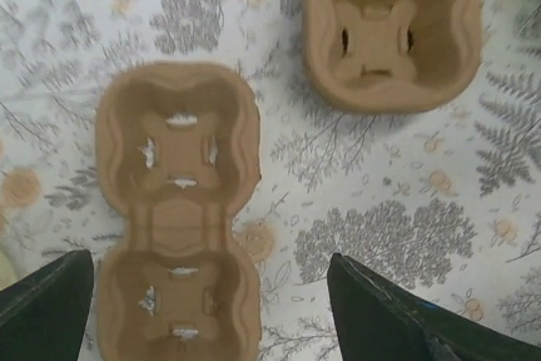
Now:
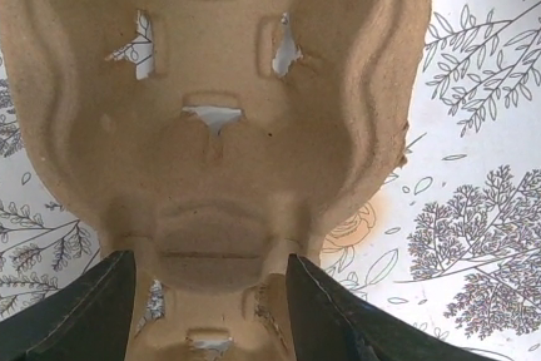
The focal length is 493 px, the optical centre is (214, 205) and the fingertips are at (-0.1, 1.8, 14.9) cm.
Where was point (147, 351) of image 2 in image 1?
[144, 340]
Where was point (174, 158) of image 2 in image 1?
[162, 195]
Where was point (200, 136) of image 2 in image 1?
[175, 186]
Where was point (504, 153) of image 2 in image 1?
[332, 201]
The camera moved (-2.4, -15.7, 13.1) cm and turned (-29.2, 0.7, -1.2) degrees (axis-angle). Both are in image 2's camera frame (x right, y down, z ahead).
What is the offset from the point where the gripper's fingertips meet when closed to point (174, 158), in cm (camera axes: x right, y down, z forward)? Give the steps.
Same point in image 1: (162, 195)
Lens distortion: small
Corrected for the turn = (162, 195) rotated by (29.2, -0.7, 1.2) degrees = (150, -85)
Parallax in y = -85 − 158 = -243 px
Pixels from centre = -85 − 205 = -290 px
Depth = (focal length × move down − pixels from centre × move ahead) ÷ parallax = (493 × (-15.7) − (-290) × 13.1) ÷ (-243) = (-7740.1 − (-3799)) ÷ (-243) = -3941.1 ÷ (-243) = 16.2 cm
Right of the camera = (x − centre x) × depth ÷ focal length = (174 − 214) × 16.2 ÷ 493 = -1.3 cm
Down from the camera = (y − centre y) × depth ÷ focal length = (158 − 205) × 16.2 ÷ 493 = -1.5 cm
From the fingertips = (right, down, depth) − fingertips = (-1.3, -1.5, 16.2) − (-0.1, 1.8, 14.9) = (-1.2, -3.3, 1.3) cm
Between the fingers? no
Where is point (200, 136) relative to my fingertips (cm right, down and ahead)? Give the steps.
Same point in image 1: (175, 186)
Lens distortion: small
Corrected for the turn = (175, 186) rotated by (29.2, -0.7, 1.2) degrees = (165, -97)
Parallax in y = -97 − 136 = -233 px
Pixels from centre = -97 − 205 = -302 px
Depth = (focal length × move down − pixels from centre × move ahead) ÷ parallax = (493 × (-15.7) − (-302) × 13.1) ÷ (-233) = (-7740.1 − (-3956.2)) ÷ (-233) = -3783.9 ÷ (-233) = 16.2 cm
Right of the camera = (x − centre x) × depth ÷ focal length = (200 − 214) × 16.2 ÷ 493 = -0.5 cm
Down from the camera = (y − centre y) × depth ÷ focal length = (136 − 205) × 16.2 ÷ 493 = -2.3 cm
From the fingertips = (right, down, depth) − fingertips = (-0.5, -2.3, 16.2) − (-0.1, 1.8, 14.9) = (-0.4, -4.1, 1.3) cm
Between the fingers? no
